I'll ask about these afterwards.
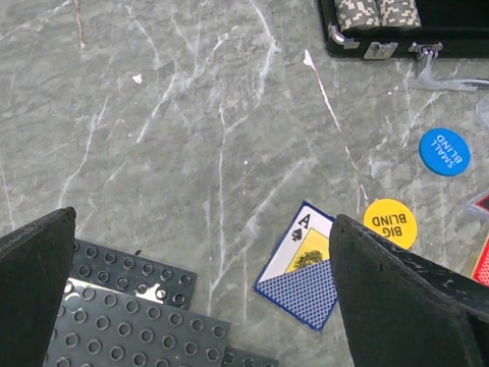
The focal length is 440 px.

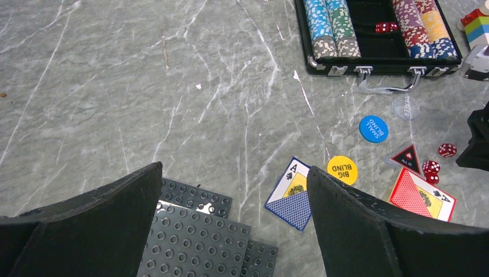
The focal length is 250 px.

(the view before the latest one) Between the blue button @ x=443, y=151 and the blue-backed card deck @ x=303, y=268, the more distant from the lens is the blue button.
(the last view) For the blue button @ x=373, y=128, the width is 52 mm.
